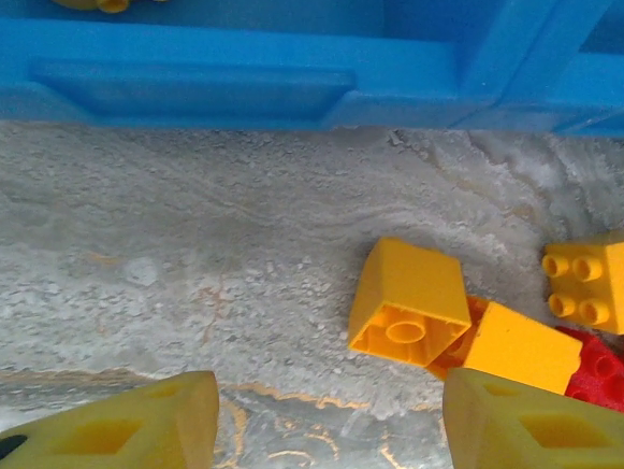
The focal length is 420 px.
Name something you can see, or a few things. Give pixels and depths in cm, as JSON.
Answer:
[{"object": "table", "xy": [189, 257], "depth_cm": 15.2}]

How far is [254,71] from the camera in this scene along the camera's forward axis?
0.103 meters

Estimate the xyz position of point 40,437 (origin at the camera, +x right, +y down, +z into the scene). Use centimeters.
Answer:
(-4.1, 3.1, 6.5)

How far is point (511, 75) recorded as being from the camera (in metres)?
0.104

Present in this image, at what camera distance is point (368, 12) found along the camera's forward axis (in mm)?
158

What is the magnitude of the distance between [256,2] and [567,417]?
0.154 m

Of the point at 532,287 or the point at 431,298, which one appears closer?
the point at 431,298

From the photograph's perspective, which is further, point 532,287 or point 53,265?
point 532,287

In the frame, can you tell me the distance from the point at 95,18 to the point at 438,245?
148 mm

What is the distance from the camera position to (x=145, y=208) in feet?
0.491

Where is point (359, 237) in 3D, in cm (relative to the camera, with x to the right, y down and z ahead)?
(1.8, 0.1, 16.1)

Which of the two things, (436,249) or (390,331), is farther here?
(436,249)

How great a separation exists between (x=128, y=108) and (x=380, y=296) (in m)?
0.093

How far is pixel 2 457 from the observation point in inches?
2.36

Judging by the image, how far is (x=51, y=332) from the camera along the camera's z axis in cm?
14.5

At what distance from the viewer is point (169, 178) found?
0.495 ft

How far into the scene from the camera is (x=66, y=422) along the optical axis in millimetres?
69

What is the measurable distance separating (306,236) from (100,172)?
0.076 m
